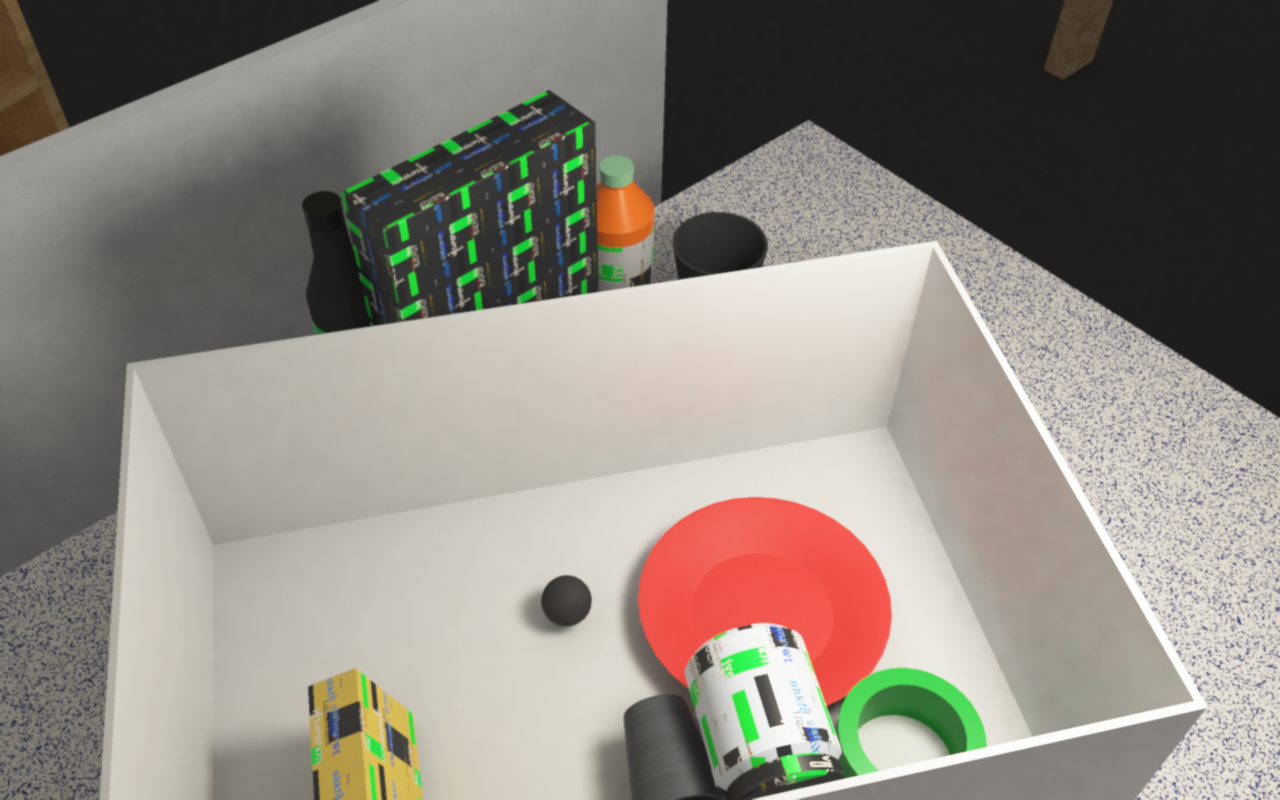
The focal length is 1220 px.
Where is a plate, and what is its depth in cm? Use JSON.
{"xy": [769, 583], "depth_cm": 98.2}
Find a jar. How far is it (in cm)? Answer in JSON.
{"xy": [762, 713], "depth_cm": 78.6}
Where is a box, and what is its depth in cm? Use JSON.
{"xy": [482, 218], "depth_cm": 94.3}
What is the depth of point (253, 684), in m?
0.922
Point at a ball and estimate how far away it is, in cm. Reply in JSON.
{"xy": [566, 600], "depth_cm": 93.1}
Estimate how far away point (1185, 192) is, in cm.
256.5
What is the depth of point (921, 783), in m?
0.669
